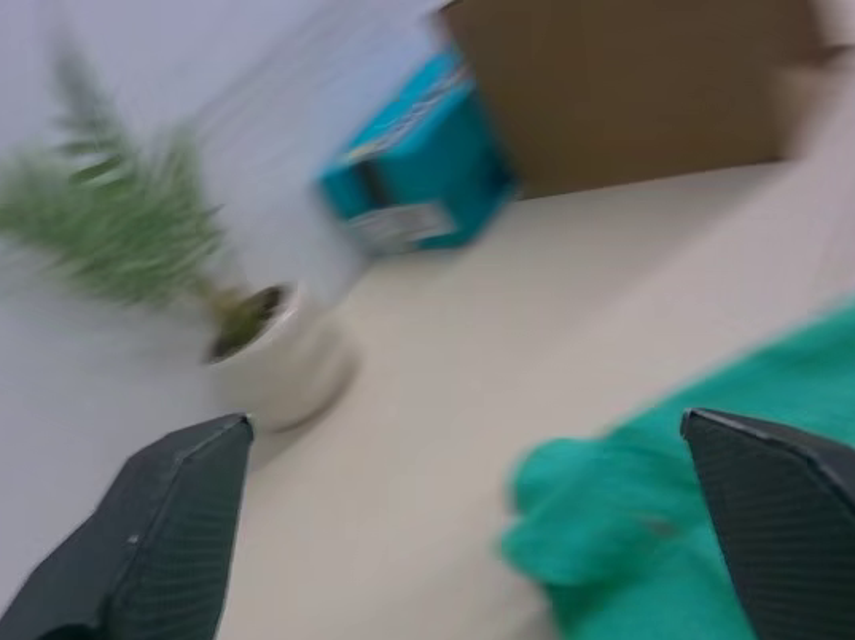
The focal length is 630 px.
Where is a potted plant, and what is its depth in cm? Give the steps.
Location: (115, 214)
Opposite edges: (22, 149), (350, 378)
Size in the image = √((350 − 22)² + (378 − 149)²) = 400 px
True size ≈ 28.8 cm
Depth = focal length × true size / size in the image = 630 × 28.8 / 400 = 45.4 cm
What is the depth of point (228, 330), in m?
0.514
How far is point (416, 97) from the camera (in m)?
0.587
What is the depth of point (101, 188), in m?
0.448
